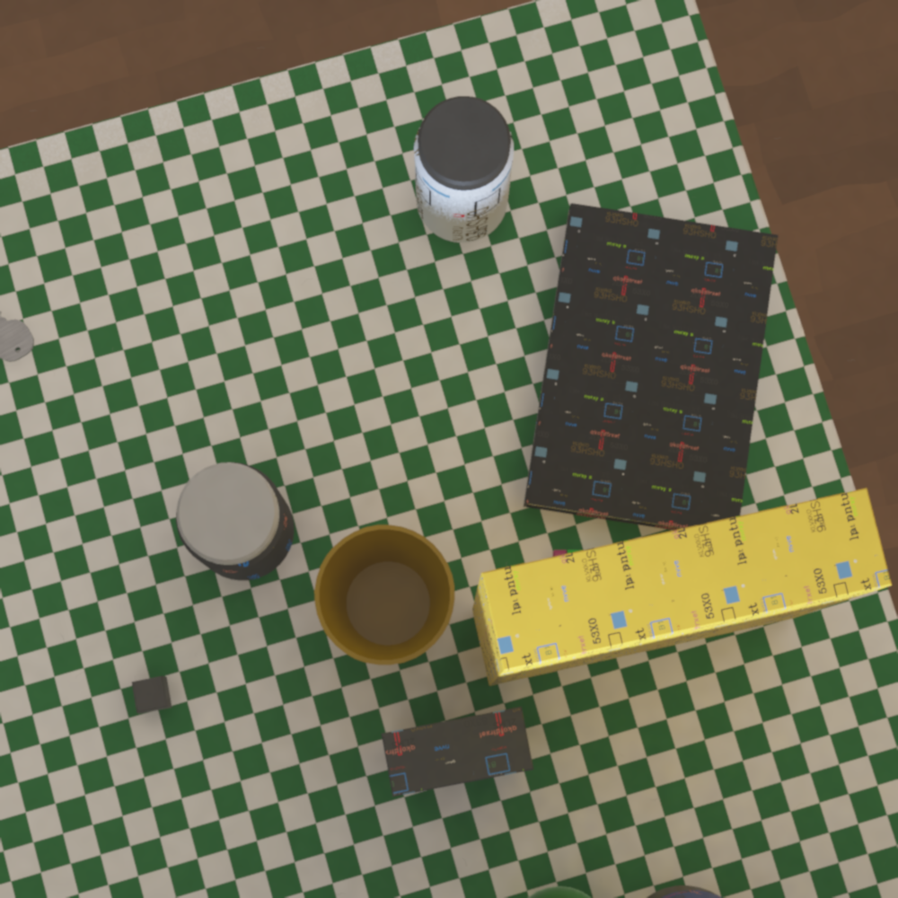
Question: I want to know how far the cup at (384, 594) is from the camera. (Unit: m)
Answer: around 1.3 m

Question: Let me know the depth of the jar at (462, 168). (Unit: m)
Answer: around 1.2 m

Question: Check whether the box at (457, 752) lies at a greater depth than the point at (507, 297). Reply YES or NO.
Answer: NO

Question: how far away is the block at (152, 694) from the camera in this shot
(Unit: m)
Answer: around 1.2 m

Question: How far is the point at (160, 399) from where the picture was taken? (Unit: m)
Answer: around 1.3 m

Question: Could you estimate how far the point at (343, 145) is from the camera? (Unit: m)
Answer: around 1.3 m

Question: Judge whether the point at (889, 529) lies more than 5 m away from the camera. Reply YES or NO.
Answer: NO

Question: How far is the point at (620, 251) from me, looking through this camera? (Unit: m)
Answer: around 1.3 m

